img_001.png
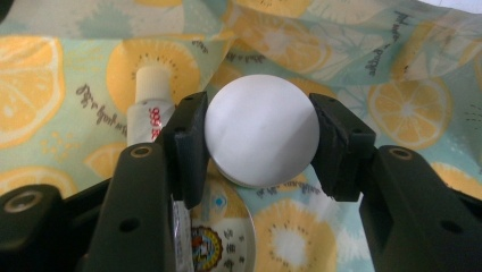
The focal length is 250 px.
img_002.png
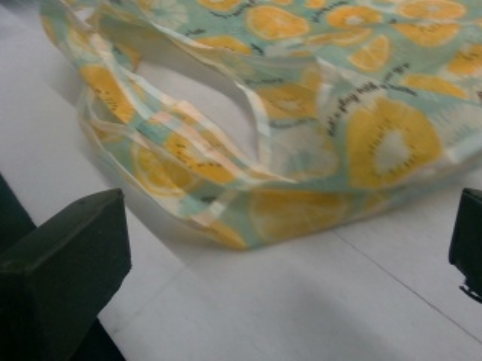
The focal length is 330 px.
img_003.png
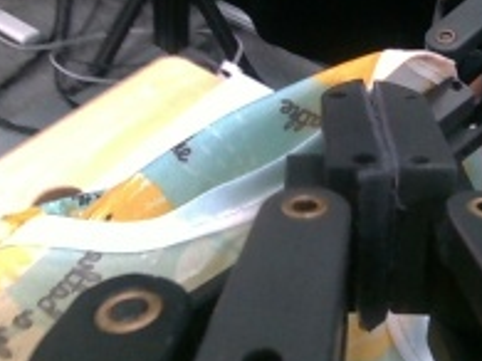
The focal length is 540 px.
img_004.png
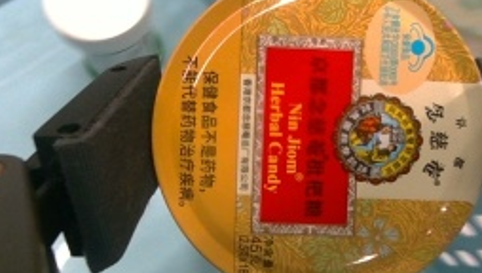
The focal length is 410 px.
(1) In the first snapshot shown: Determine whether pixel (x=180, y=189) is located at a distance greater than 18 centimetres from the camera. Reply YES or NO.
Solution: NO
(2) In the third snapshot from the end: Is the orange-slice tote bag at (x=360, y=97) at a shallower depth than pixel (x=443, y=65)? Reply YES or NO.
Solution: YES
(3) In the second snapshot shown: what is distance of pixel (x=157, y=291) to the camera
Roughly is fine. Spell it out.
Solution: sixteen centimetres
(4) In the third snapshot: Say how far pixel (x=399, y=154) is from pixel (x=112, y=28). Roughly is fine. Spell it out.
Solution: one hundred fifty-seven centimetres
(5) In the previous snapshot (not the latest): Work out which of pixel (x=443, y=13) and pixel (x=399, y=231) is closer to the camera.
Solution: pixel (x=399, y=231)
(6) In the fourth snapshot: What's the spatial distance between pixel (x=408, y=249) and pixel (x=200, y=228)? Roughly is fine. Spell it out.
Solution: four centimetres
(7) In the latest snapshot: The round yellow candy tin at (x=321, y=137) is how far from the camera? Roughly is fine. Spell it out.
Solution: eight centimetres
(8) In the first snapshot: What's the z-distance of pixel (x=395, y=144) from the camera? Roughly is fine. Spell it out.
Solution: fourteen centimetres
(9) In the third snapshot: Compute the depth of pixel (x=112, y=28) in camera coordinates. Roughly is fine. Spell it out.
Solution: one hundred fifty-five centimetres
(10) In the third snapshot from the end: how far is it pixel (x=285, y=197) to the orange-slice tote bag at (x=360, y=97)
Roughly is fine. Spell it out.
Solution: six centimetres
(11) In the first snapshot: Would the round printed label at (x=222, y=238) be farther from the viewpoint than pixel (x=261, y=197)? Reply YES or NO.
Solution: NO
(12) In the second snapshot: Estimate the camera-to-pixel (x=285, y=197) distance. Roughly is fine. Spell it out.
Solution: sixteen centimetres
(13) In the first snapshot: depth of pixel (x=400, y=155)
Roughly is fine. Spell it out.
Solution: seven centimetres
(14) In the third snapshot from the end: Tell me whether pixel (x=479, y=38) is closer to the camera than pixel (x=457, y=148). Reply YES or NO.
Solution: NO
